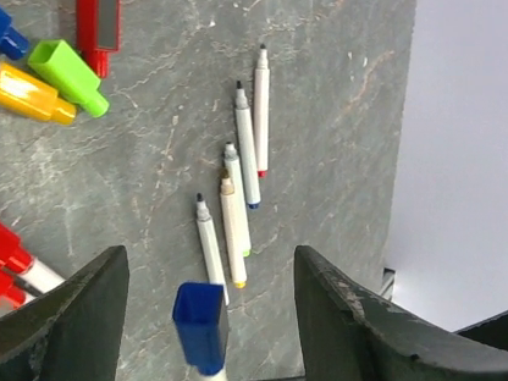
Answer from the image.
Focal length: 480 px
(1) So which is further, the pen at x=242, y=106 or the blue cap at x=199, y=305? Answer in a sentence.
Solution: The pen sits farther back.
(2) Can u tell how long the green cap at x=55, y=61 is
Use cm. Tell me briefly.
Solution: Around 3.5 cm long.
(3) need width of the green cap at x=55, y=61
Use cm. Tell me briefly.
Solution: Around 1.4 cm, I'd say.
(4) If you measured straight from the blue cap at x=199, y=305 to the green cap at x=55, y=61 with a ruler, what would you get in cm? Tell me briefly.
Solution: About 10.3 cm, straight-line.
